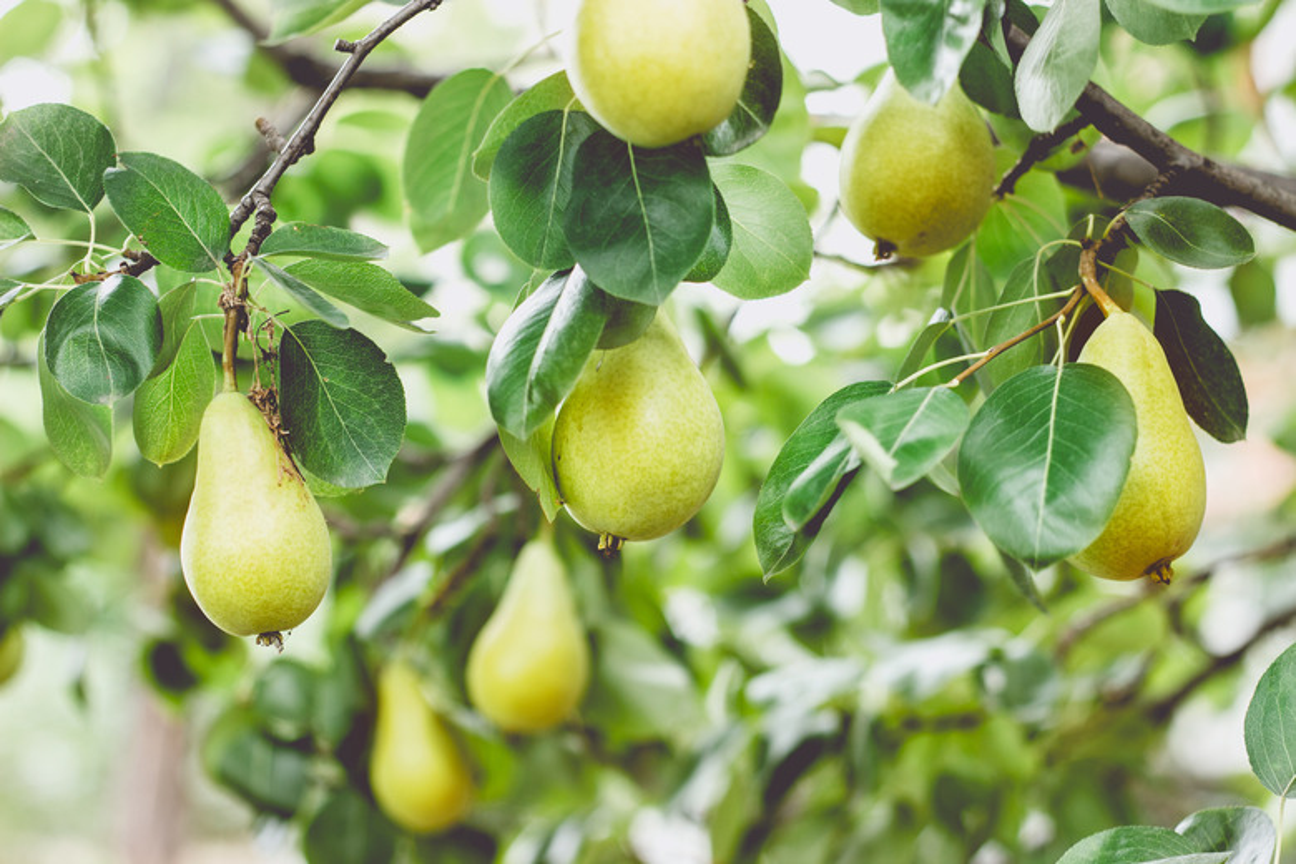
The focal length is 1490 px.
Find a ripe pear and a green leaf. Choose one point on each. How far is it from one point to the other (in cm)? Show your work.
Ripe pear: at (1152, 464), depth ≈ 53.5 cm
Green leaf: at (1047, 461), depth ≈ 49.7 cm
Gap in the image plane ≈ 4.8 cm
Depth gap = 53.5 - 49.7 = 3.8 cm
Distance = √(gap in the image plane² + depth gap²) = √(4.8² + 3.8²) = 6.1 cm
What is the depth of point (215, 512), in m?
0.58
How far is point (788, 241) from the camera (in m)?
0.66
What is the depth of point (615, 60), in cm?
52.1
